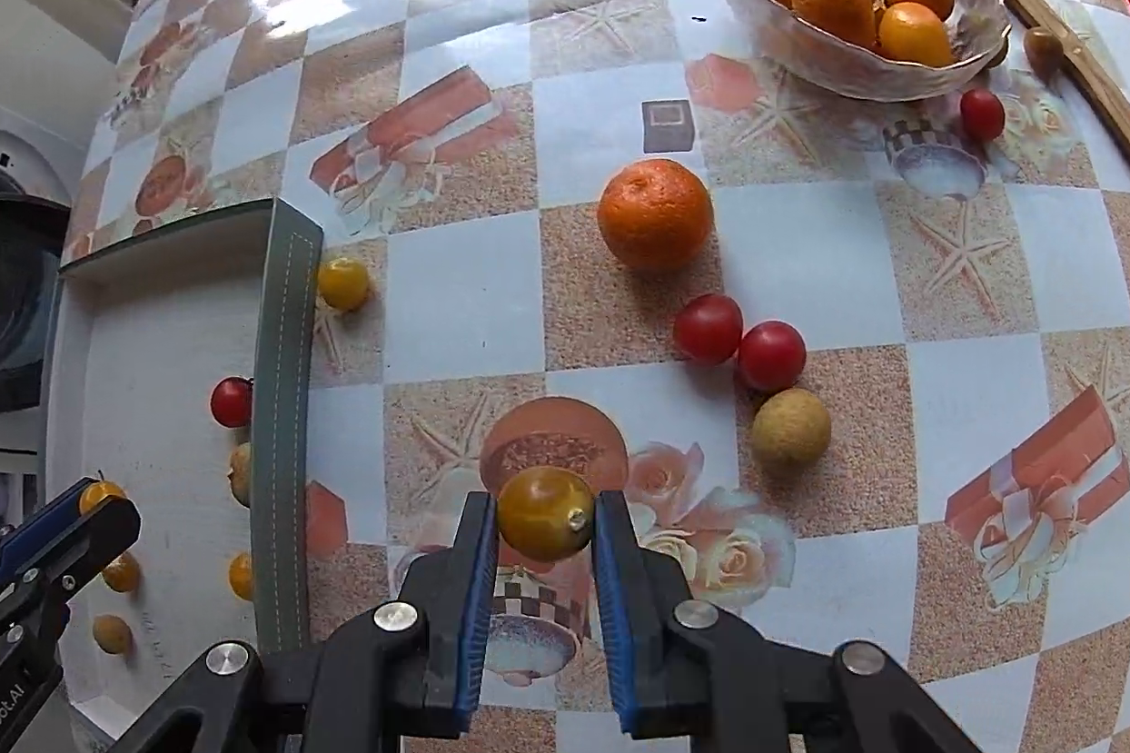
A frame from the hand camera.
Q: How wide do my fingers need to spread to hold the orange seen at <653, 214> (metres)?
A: 0.036 meters
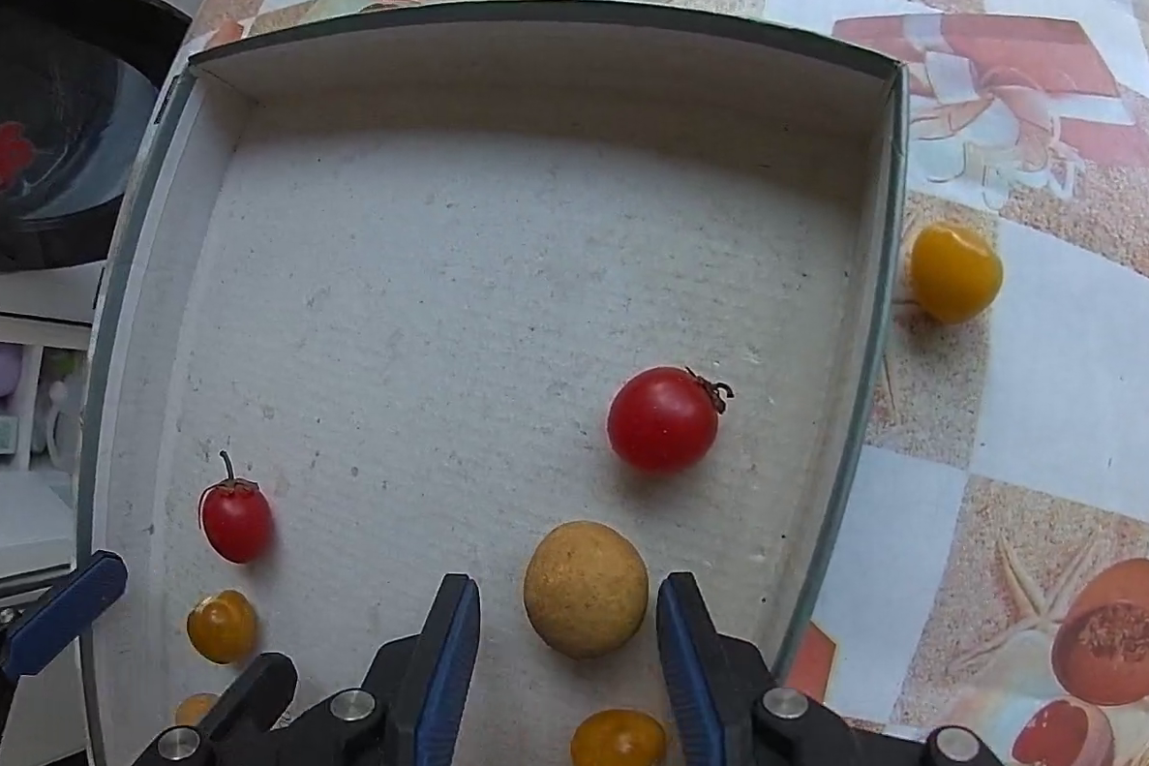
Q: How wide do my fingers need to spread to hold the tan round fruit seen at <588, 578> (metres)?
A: 0.027 meters
